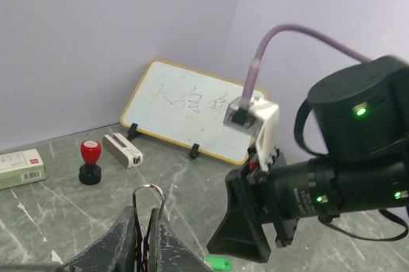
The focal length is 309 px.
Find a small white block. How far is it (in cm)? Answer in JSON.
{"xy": [122, 150], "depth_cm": 61.8}
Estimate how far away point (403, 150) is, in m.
0.234
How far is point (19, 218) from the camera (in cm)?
46.7
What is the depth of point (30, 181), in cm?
52.8
